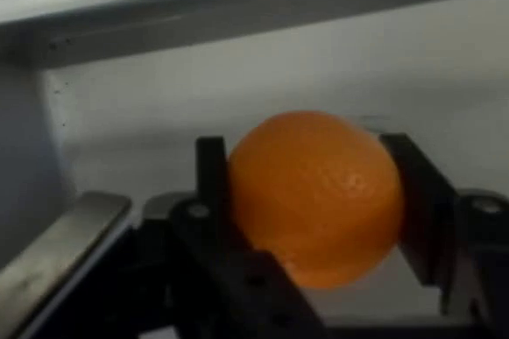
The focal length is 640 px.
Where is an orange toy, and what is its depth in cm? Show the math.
Location: (316, 190)
Edge pixels: (253, 130), (382, 258)
Apparent size = sqrt((382 - 253)**2 + (258 - 130)**2) = 182 px
Actual size ~ 4.1 cm
Distance from the camera = focal length * actual size / apparent size = 640 * 4.1 / 182 = 14.4 cm
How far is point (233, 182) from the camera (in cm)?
14.7
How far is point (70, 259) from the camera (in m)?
0.108
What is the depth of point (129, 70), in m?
0.225
